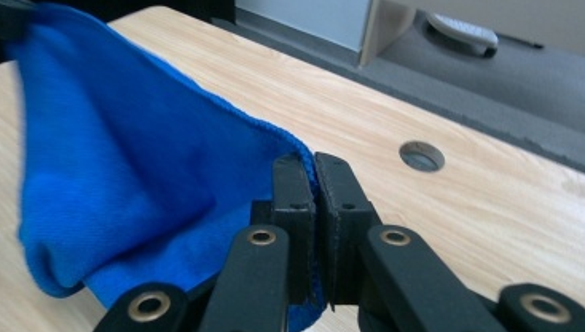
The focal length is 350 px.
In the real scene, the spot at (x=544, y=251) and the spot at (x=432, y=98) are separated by one hundred twenty-six centimetres, point to point.
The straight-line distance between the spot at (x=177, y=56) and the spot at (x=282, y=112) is twenty centimetres.
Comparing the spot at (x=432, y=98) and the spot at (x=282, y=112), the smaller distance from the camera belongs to the spot at (x=282, y=112).
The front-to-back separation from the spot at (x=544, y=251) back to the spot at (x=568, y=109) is one hundred fifteen centimetres.
